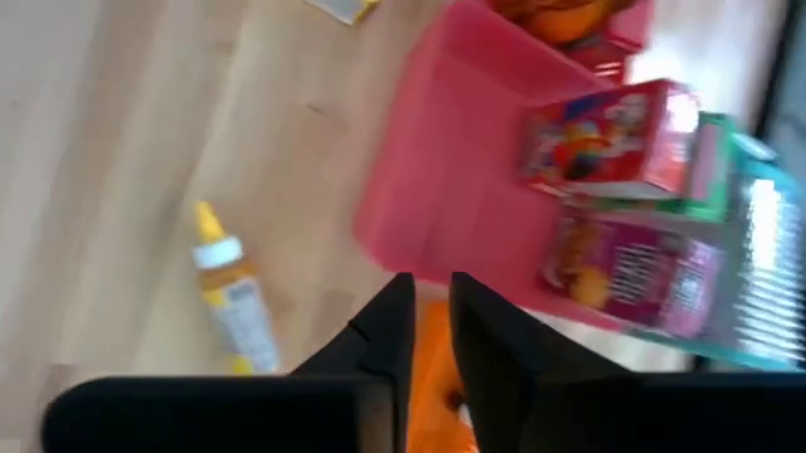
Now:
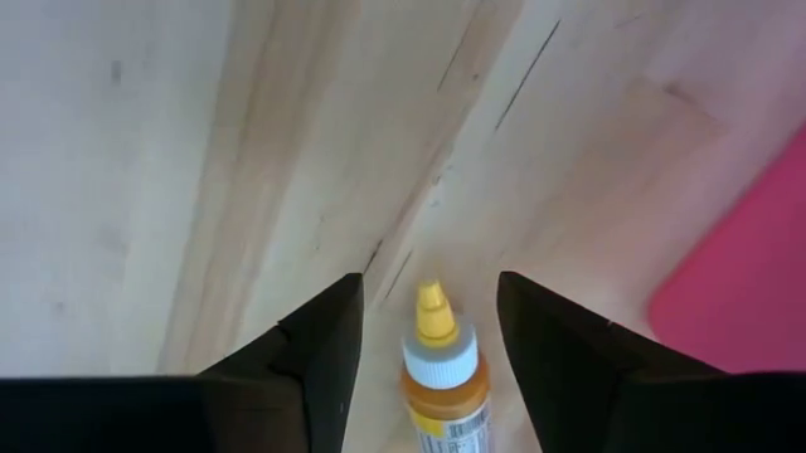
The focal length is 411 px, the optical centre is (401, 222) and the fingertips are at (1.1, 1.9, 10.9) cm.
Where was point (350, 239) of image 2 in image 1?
[159, 173]
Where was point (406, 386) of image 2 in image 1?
[196, 275]
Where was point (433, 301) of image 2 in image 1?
[206, 214]
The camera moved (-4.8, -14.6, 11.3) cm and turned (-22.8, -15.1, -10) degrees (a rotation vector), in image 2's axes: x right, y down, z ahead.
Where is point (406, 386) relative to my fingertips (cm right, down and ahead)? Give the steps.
Same point in image 1: (196, 275)
Lens distortion: small
Corrected for the turn = (196, 275) rotated by (22.8, 15.1, 10) degrees = (322, 85)
Disparity in y = 85 - 386 = -301 px
Pixels from centre = 85 - 222 = -137 px
Depth = (focal length * move down - pixels from centre * move ahead) / disparity = (411 * (-14.6) - (-137) * 11.3) / (-301) = (-6000.6 - (-1548.1)) / (-301) = -4452.5 / (-301) = 14.8 cm
Right of the camera = (x - centre x) * depth / focal length = (406 - 401) * 14.8 / 411 = 0.2 cm
Down from the camera = (y - centre y) * depth / focal length = (386 - 222) * 14.8 / 411 = 5.9 cm
From the fingertips = (right, down, depth) - fingertips = (0.2, 5.9, 14.8) - (1.1, 1.9, 10.9) = (-0.9, 4.0, 3.9) cm
Is that point where the fingertips would close? no
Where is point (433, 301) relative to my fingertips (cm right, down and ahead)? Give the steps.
Same point in image 1: (206, 214)
Lens distortion: small
Corrected for the turn = (206, 214) rotated by (22.8, 15.1, 10) degrees = (333, 22)
Disparity in y = 22 - 301 = -279 px
Pixels from centre = 22 - 222 = -200 px
Depth = (focal length * move down - pixels from centre * move ahead) / disparity = (411 * (-14.6) - (-200) * 11.3) / (-279) = (-6000.6 - (-2260)) / (-279) = -3740.6 / (-279) = 13.4 cm
Right of the camera = (x - centre x) * depth / focal length = (433 - 401) * 13.4 / 411 = 1.0 cm
Down from the camera = (y - centre y) * depth / focal length = (301 - 222) * 13.4 / 411 = 2.6 cm
From the fingertips = (right, down, depth) - fingertips = (1.0, 2.6, 13.4) - (1.1, 1.9, 10.9) = (-0.1, 0.7, 2.5) cm
Is that point where the fingertips would close? no
